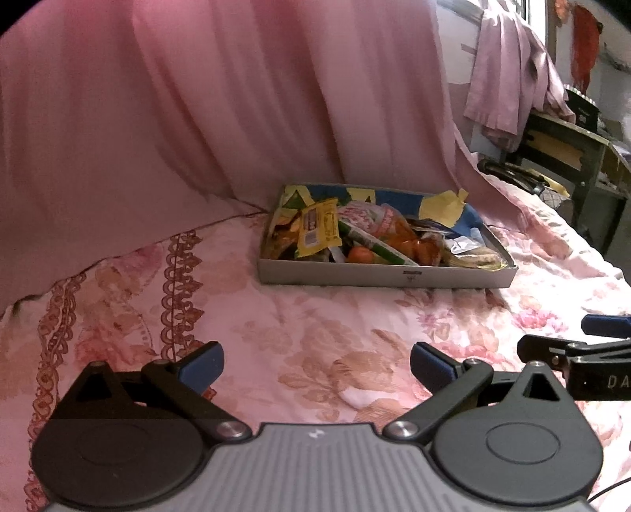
### Now find how far the pink curtain seen at x=196, y=117 is from the bed seen at x=315, y=322. Answer in millimeters.
roughly 373 mm

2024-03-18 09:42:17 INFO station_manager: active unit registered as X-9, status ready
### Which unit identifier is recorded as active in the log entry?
X-9

### Say the depth of the pink curtain seen at x=196, y=117. Answer in millimeters.
roughly 398 mm

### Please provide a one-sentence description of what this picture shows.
A black and grey robotic gripper faces a shallow open box of assorted packaged items on a pink floral bed, with pink fabric hanging behind it.

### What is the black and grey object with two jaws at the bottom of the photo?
A robotic gripper

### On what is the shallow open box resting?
The box is resting on a bed with a pink floral cover.

